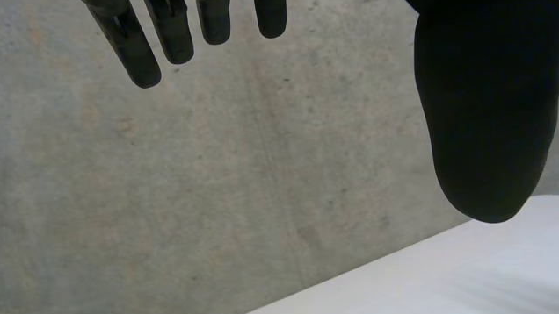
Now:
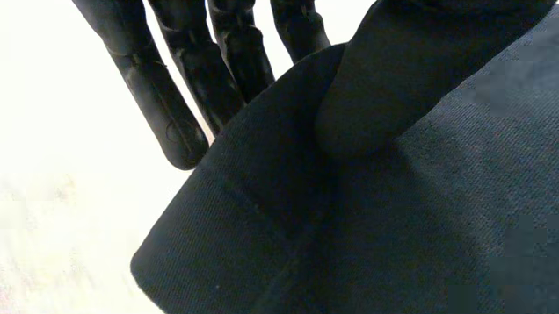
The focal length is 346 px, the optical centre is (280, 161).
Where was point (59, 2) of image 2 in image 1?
out of view
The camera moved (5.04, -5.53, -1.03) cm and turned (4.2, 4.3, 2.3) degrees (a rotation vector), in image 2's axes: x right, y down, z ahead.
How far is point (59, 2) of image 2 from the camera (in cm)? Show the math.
In image 1: out of view, so can't triangulate
Depth by eye ~ 64.7 cm
